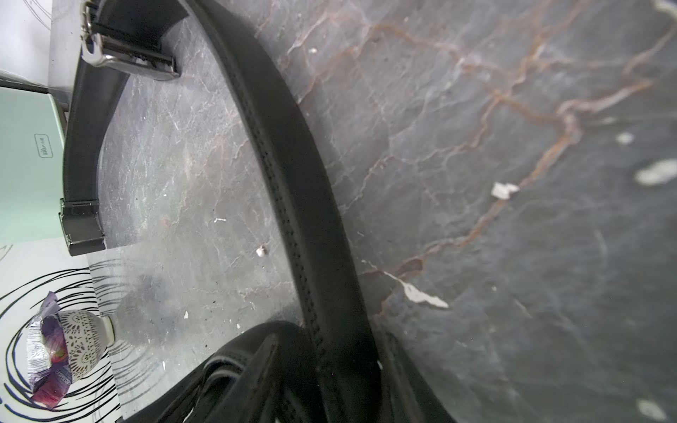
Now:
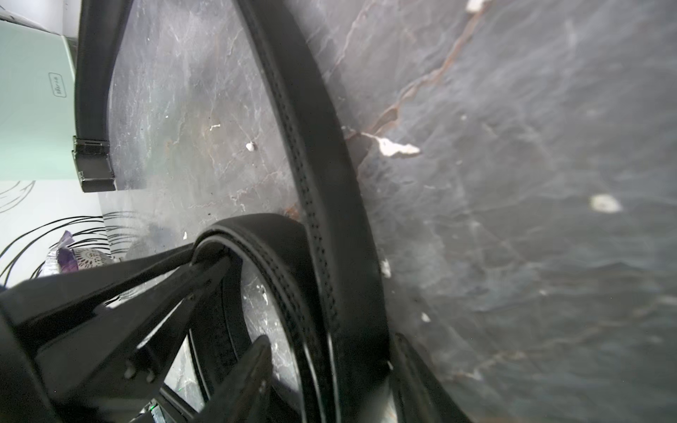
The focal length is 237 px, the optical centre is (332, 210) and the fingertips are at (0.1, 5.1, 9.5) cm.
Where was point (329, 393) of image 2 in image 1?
out of view
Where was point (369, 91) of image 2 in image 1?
[391, 235]
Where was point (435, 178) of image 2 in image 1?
[467, 337]
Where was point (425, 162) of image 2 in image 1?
[455, 319]
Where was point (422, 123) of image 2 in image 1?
[450, 282]
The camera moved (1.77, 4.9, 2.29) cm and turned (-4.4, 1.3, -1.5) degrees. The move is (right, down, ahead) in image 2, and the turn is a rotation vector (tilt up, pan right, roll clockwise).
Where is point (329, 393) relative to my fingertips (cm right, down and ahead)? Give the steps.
In image 1: out of view, so can't triangulate
Depth by eye: about 8.2 cm
Right of the camera: about -0.1 cm
Down from the camera: about 5.9 cm
From the fingertips = (right, down, depth) - fingertips = (-0.1, 5.9, 8.2) - (0.1, 5.1, 9.5) = (-0.2, 0.8, -1.3) cm
Between the fingers? yes
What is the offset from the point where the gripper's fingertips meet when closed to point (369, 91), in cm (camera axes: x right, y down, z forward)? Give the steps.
In image 1: (391, 235)
Lens distortion: small, but non-square pixels can throw off triangulation
Depth by eye: about 8.7 cm
Right of the camera: about 1.4 cm
Down from the camera: about -4.1 cm
From the fingertips = (right, down, depth) - fingertips = (1.4, -4.1, 8.7) - (0.1, 5.1, 9.5) = (1.3, -9.2, -0.8) cm
Between the fingers? no
